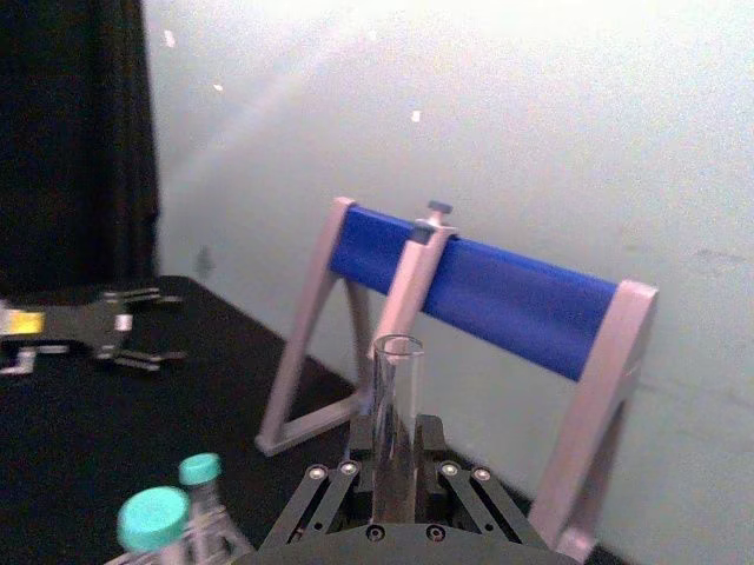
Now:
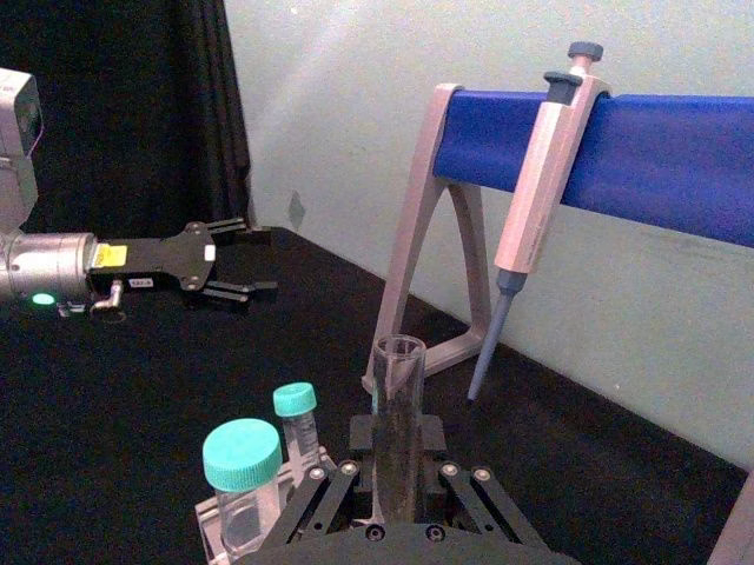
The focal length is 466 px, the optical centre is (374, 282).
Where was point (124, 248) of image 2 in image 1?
[39, 316]
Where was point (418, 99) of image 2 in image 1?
[324, 189]
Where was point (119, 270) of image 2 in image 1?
[34, 337]
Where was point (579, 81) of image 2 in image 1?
[434, 230]
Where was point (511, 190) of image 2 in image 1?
[386, 294]
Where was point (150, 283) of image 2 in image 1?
[61, 349]
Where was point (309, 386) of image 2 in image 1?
[212, 457]
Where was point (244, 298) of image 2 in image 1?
[154, 367]
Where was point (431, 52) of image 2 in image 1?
[337, 154]
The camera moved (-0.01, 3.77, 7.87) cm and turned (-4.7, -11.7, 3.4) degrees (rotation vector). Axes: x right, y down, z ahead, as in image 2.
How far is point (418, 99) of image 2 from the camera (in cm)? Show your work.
Match in image 1: (324, 189)
Lens distortion: small
Corrected for the turn = (324, 189) rotated by (4.7, 11.7, -3.4) degrees = (413, 149)
Parallax in y = 149 − 99 = 50 px
Pixels from centre = 149 − 282 = -133 px
Depth = (focal length × move down − pixels from centre × move ahead) / parallax = (466 × 3.77 − (-133) × 7.87) / 50 = (1756.82 − (-1046.71)) / 50 = 2803.53 / 50 = 56.1 cm
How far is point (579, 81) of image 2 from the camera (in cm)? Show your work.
Match in image 1: (434, 230)
Lens distortion: small
Corrected for the turn = (434, 230) rotated by (4.7, 11.7, -3.4) degrees = (532, 181)
Parallax in y = 181 − 81 = 100 px
Pixels from centre = 181 − 282 = -101 px
Depth = (focal length × move down − pixels from centre × move ahead) / parallax = (466 × 3.77 − (-101) × 7.87) / 100 = (1756.82 − (-794.87)) / 100 = 2551.69 / 100 = 25.5 cm
